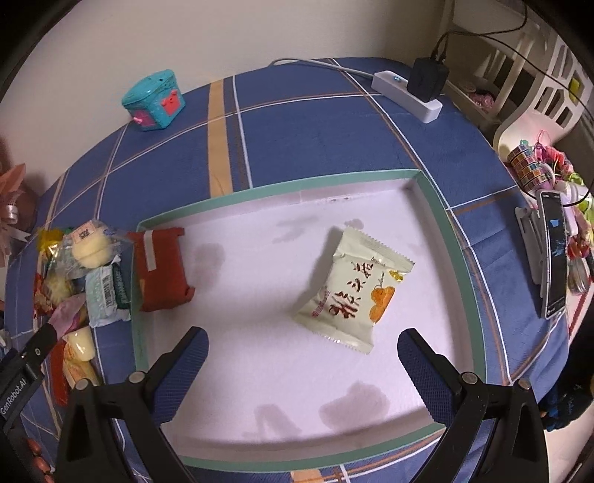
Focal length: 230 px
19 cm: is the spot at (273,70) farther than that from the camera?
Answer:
Yes
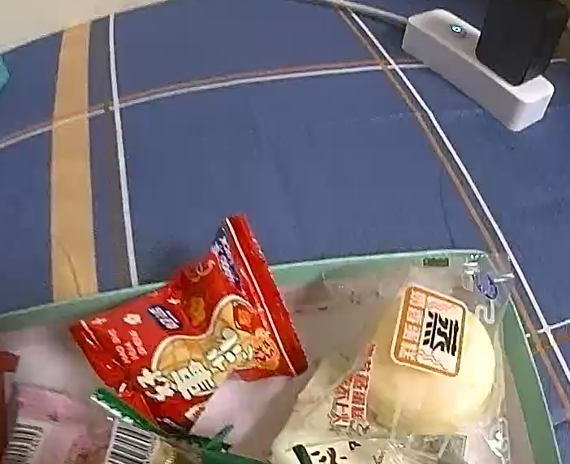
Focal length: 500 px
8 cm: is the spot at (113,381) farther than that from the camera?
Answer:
Yes
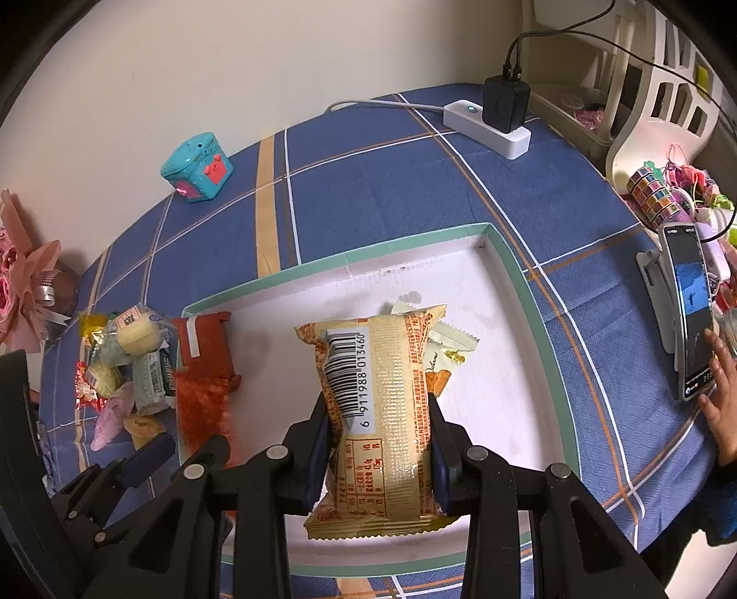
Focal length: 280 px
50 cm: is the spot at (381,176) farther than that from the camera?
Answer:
No
